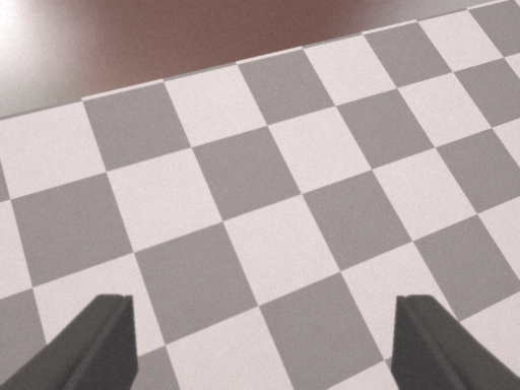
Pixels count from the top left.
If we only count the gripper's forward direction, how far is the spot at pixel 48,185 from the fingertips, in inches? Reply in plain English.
It's 2.8 in.
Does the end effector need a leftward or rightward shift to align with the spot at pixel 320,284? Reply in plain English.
Pretty sure it's right.
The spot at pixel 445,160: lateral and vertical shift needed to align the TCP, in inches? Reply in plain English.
About 3.4 in to the right and 1.0 in up.
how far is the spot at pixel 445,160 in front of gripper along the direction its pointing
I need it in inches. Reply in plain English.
4.3 in from the fingertips.
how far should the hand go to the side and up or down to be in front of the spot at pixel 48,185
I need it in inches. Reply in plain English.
You'd go 3.3 in to the left and 0.9 in up.
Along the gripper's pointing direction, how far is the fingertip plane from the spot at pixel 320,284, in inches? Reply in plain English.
I'd say 2.5 in.
